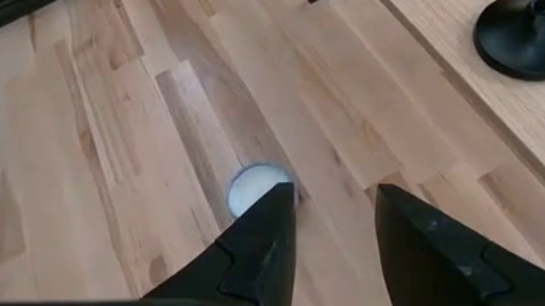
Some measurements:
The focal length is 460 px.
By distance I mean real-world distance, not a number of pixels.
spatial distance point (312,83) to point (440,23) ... 20 cm
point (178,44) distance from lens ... 56 cm
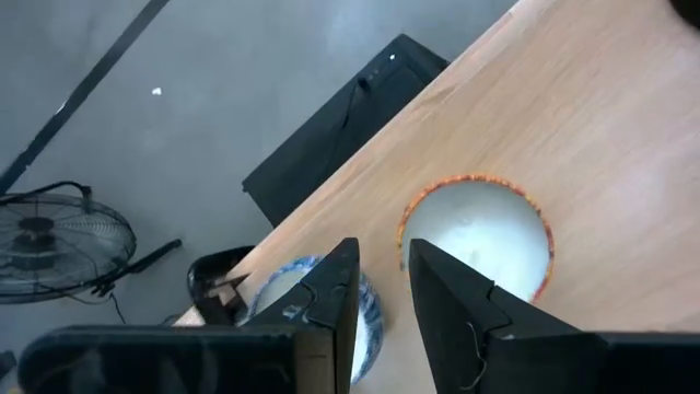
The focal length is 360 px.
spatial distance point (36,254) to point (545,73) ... 139 cm
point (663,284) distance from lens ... 15 cm
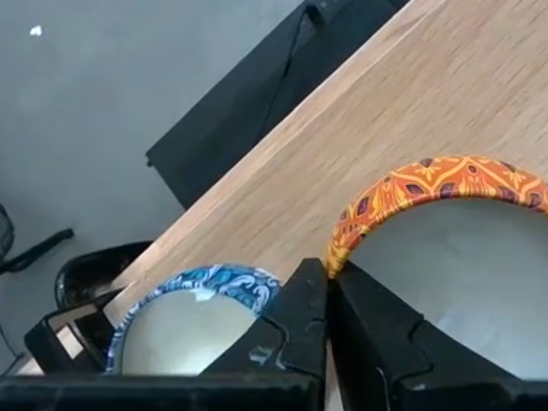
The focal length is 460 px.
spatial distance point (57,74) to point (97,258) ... 122 cm
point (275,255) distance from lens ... 15 cm
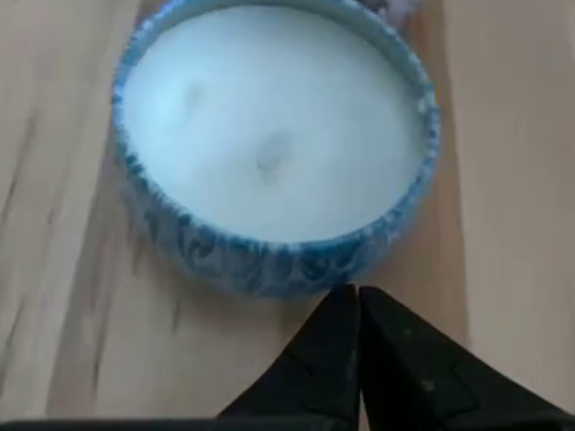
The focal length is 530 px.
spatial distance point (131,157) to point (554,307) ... 11 cm
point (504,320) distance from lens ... 13 cm
